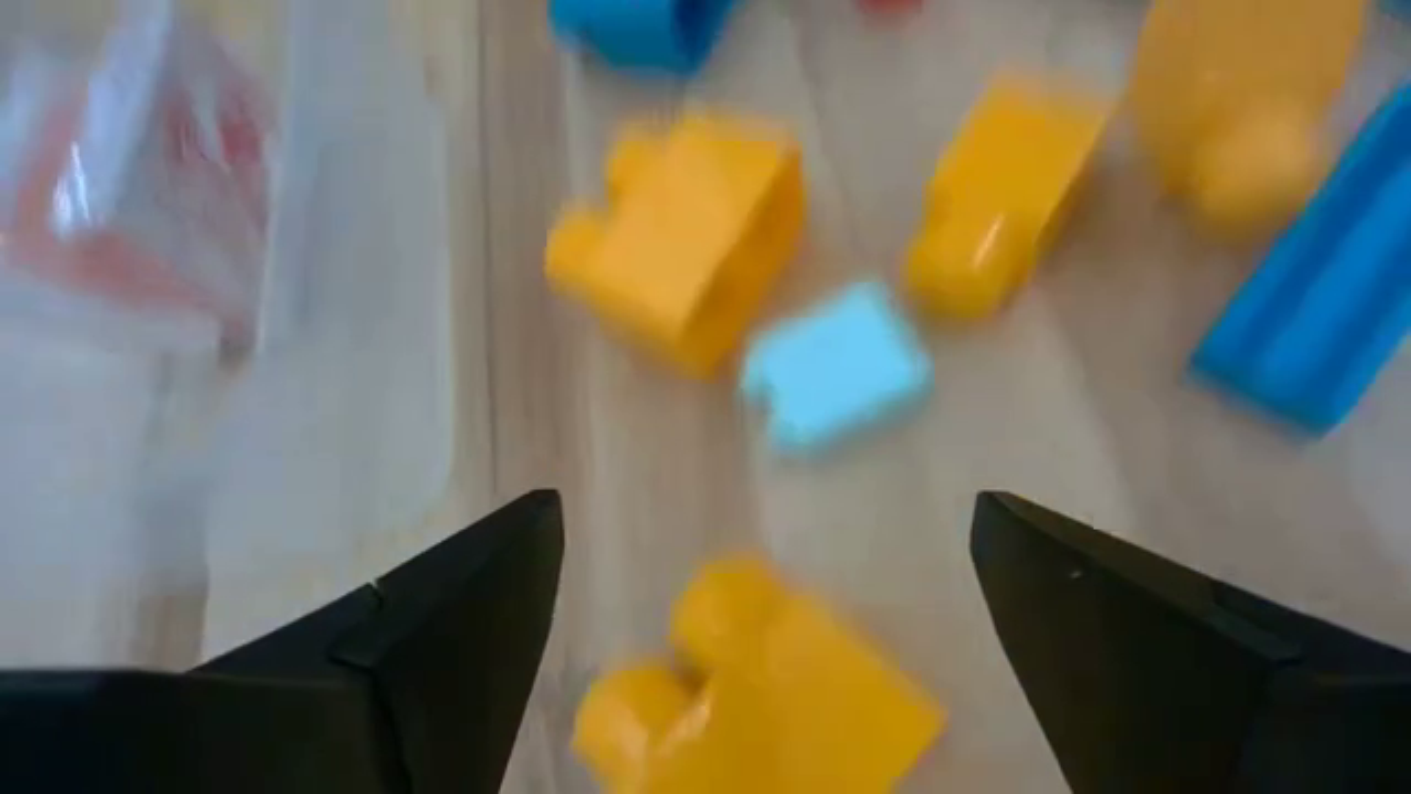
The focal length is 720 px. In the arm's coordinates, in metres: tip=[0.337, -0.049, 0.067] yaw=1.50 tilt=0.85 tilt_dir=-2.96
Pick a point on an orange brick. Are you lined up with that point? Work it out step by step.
Orange brick: pixel (750, 693)
Spot straight below the gripper: (825, 601)
Gap right in the picture: about -0.017 m
Gap up in the picture: about -0.019 m
Picture right, in the arm's axes = (cos(yaw), sin(yaw)) = (cos(1.50), sin(1.50)) = (0.071, 0.997)
Picture up, in the arm's axes = (-sin(yaw), cos(yaw)) = (-0.997, 0.071)
Move = gap right * picture right + gap up * picture up = -0.017 * (0.071, 0.997) + (-0.019) * (-0.997, 0.071) = (0.018, -0.018) m
New position = tip + move = (0.337, -0.049) + (0.018, -0.018) = (0.355, -0.067) m
Length of the move = sqrt(0.018^2 + (-0.018)^2) = 0.025 m
Lined up (within 0.02 m)? 0.025 >= 0.02, so no
